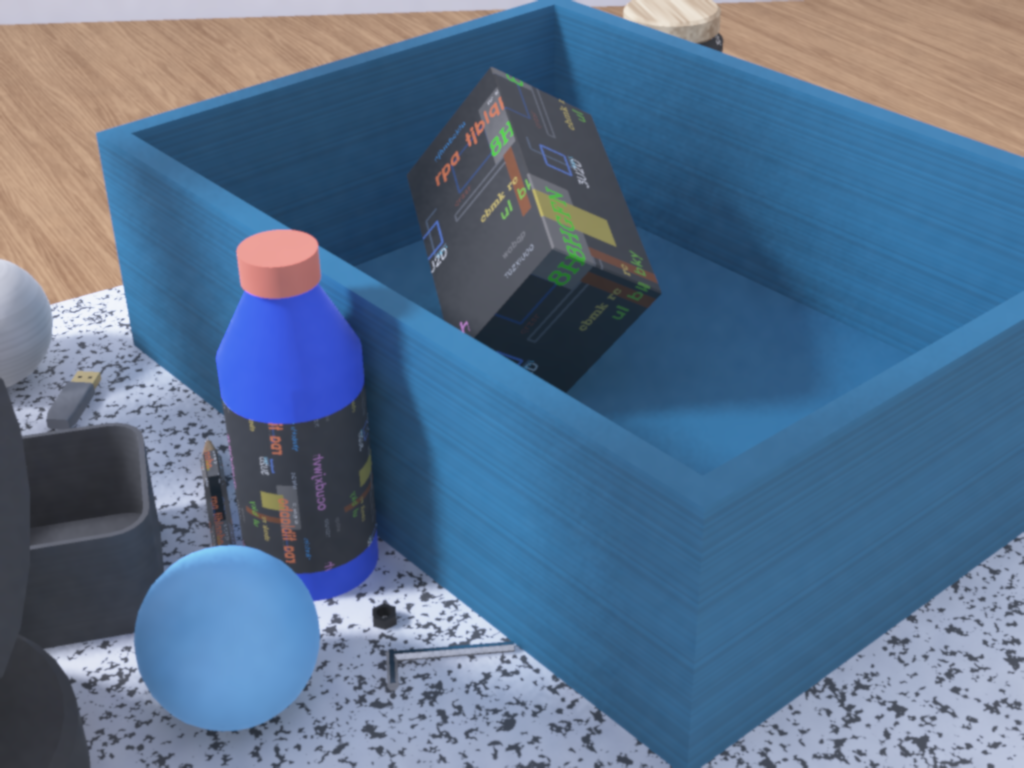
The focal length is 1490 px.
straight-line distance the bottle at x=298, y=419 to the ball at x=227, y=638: 0.09 metres
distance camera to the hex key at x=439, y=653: 0.58 metres
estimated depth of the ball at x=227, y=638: 0.51 metres
